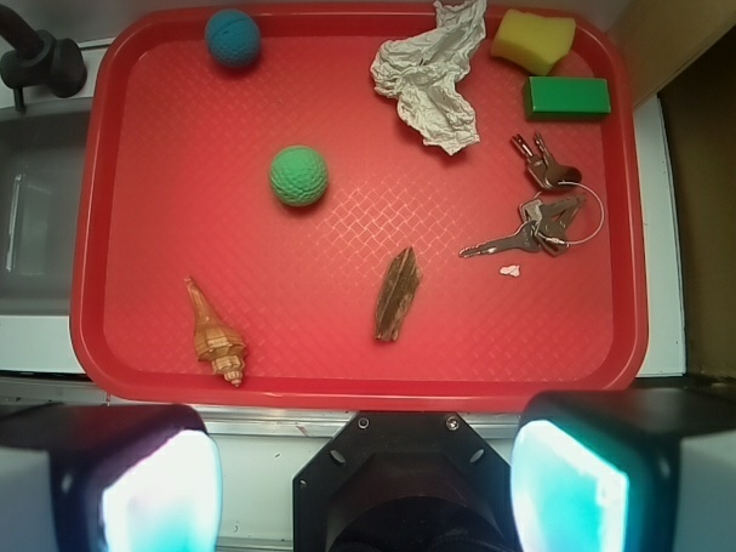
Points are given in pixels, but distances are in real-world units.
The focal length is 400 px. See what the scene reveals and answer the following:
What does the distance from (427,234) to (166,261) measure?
0.202 metres

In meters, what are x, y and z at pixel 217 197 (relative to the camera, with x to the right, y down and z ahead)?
(-0.116, -0.061, 0.305)

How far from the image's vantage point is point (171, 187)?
1.000 ft

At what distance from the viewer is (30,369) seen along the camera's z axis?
0.301 m

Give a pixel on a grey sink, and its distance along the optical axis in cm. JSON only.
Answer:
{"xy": [18, 231], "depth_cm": 31.4}

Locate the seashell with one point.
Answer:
(217, 334)

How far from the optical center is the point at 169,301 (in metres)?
0.298

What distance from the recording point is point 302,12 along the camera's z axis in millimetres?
309

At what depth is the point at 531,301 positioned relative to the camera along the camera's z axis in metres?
0.307

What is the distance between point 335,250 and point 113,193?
185 millimetres

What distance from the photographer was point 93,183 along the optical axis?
0.294 m

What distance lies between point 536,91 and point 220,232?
0.270m

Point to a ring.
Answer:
[543,214]

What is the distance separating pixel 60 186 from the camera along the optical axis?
318mm

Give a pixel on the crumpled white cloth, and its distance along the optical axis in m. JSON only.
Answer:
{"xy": [431, 75], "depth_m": 0.301}

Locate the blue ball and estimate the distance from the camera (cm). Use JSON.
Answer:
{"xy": [232, 39], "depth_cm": 29.4}

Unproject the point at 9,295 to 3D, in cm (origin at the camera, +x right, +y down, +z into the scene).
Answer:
(-30.7, 1.6, 30.8)

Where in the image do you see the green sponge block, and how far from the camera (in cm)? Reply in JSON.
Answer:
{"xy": [569, 98], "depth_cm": 31.4}

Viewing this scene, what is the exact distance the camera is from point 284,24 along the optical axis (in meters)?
0.314

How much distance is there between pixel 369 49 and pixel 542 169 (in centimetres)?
17.0
